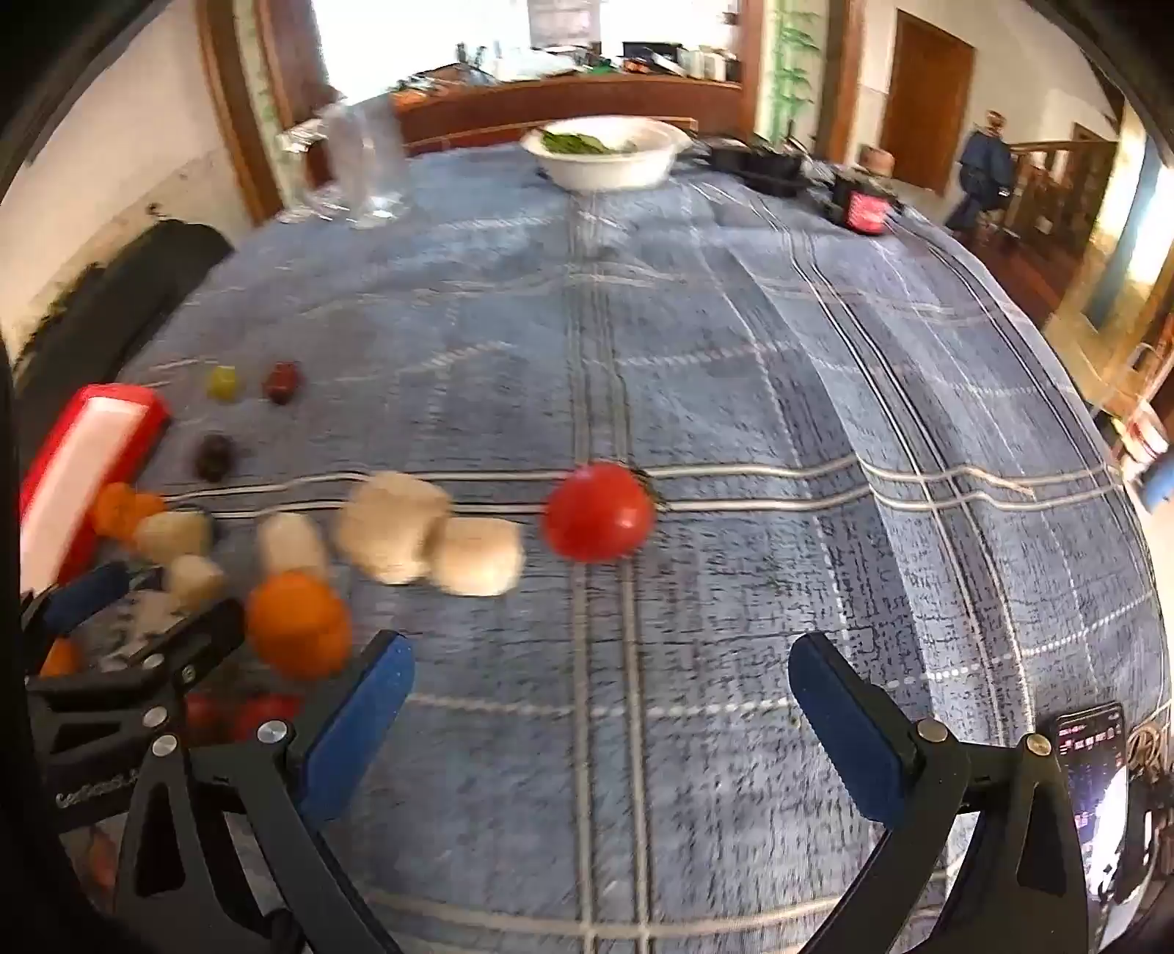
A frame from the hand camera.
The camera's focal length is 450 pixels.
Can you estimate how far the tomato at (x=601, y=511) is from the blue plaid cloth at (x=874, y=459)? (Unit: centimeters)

The distance is about 12.0 centimeters.

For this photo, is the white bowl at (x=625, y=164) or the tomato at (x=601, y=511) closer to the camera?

The tomato is the nearer one.

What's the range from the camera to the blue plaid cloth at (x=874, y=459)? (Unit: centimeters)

That's 16.4 centimeters.

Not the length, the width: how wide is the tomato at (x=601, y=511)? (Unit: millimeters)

It's about 35 millimeters across.

